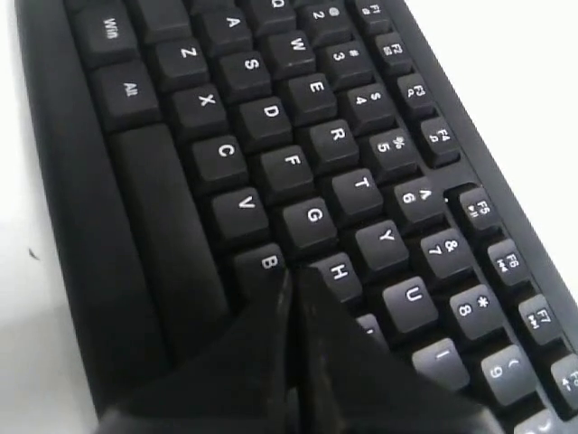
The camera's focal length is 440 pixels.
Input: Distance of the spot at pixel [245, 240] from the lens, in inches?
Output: 5.1 inches, roughly.
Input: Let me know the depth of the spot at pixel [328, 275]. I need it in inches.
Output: The depth is 5.1 inches.
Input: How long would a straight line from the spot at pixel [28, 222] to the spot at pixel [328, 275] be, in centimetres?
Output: 9.3 centimetres
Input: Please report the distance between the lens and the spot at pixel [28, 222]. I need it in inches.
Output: Depth: 5.4 inches.
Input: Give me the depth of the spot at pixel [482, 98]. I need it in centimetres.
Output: Maybe 19.7 centimetres.
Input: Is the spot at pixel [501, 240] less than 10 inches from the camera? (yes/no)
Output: Yes.
